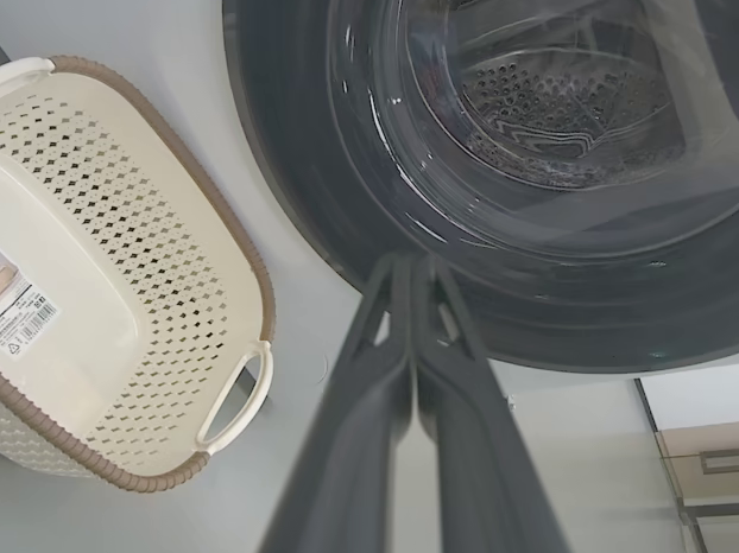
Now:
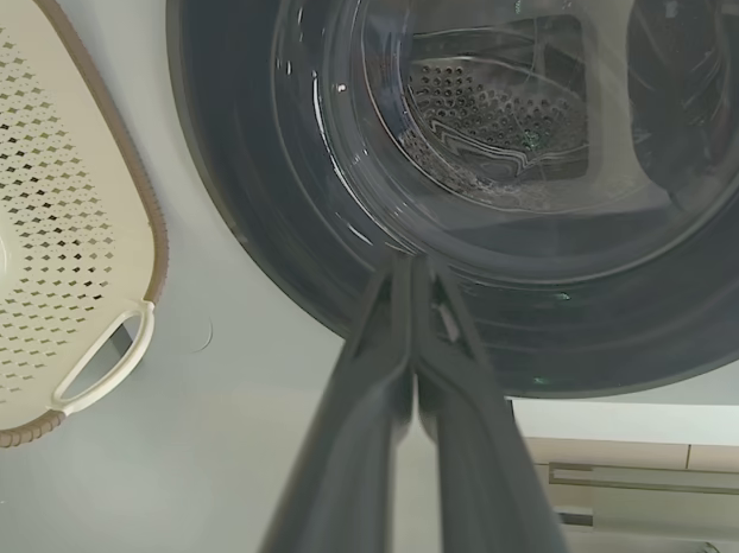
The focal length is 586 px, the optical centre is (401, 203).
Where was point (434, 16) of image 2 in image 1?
[472, 17]
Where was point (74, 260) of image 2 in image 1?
[193, 316]
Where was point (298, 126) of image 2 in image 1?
[362, 141]
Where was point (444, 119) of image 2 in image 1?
[509, 117]
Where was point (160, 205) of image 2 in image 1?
[259, 251]
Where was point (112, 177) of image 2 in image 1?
[211, 233]
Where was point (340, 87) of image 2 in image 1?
[395, 100]
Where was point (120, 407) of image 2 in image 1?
[259, 449]
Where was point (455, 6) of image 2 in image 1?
[491, 3]
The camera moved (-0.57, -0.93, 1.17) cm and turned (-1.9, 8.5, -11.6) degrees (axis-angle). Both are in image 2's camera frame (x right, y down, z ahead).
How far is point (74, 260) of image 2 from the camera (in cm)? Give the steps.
Same point in image 1: (193, 316)
Lens distortion: small
Without the rotation = (193, 316) rotated by (1.9, -8.5, 11.6) degrees = (72, 247)
Disparity in y = 247 − 260 = -13 px
Pixels from centre = 247 − 203 = 44 px
Depth = (focal length × move down − pixels from centre × move ahead) ÷ disparity = (586 × (-0.93) − 44 × 1.17) ÷ (-13) = (-544.98 − 51.48) ÷ (-13) = -596.46 ÷ (-13) = 45.9 cm
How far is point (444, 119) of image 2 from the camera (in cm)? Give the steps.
Same point in image 1: (509, 117)
Lens distortion: small
Without the rotation = (509, 117) rotated by (1.9, -8.5, 11.6) degrees = (438, 113)
Disparity in x = 438 − 444 = -6 px, too small to triangulate
Depth by eye ≈ 41.4 cm
